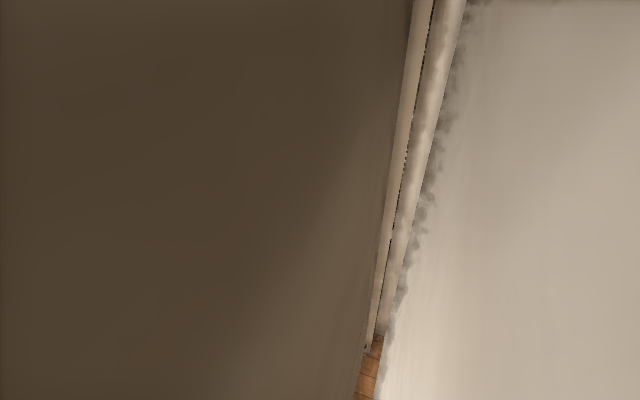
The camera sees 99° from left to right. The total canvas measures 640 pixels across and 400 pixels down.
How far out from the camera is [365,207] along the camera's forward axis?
642 mm

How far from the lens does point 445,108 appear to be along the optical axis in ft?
2.626

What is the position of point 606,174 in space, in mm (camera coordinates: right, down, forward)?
(86, -8, 83)

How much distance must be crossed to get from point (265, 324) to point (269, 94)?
0.171m

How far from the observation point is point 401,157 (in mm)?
1052

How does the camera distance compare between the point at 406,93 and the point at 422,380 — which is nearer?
the point at 422,380

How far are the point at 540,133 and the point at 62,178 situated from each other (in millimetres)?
186

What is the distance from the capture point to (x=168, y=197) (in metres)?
0.106

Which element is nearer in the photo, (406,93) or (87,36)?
(87,36)

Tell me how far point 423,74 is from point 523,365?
1085 millimetres

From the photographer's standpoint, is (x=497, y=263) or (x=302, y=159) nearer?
(x=497, y=263)

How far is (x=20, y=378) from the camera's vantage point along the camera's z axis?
7.2cm

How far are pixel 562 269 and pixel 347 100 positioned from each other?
267 millimetres

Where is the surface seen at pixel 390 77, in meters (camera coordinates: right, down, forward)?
(0.156, -0.271, 0.611)

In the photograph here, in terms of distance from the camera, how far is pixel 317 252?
324mm

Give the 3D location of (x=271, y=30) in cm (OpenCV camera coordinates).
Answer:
(-2.6, -9.1, 14.9)

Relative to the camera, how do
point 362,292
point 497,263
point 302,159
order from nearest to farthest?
point 497,263 < point 302,159 < point 362,292

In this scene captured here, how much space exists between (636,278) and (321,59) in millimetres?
217

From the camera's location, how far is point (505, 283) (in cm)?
13.8

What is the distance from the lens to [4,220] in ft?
0.208

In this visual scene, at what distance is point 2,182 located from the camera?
6.2 centimetres

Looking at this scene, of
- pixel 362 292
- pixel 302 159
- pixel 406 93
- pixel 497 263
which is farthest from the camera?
pixel 362 292

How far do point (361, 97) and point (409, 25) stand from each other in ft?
1.785
